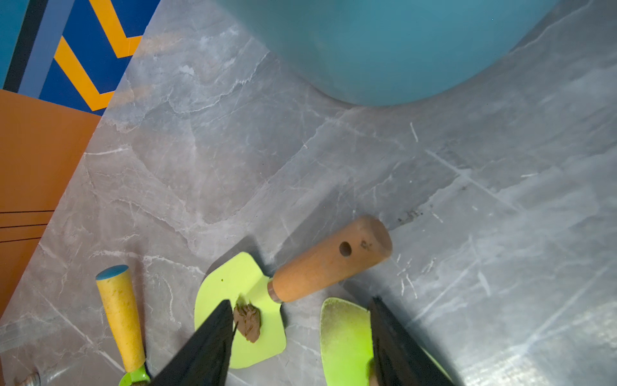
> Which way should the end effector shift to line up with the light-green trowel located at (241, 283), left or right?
Left
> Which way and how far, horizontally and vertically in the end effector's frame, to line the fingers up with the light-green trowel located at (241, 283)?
5.0 cm left; 5.3 cm down
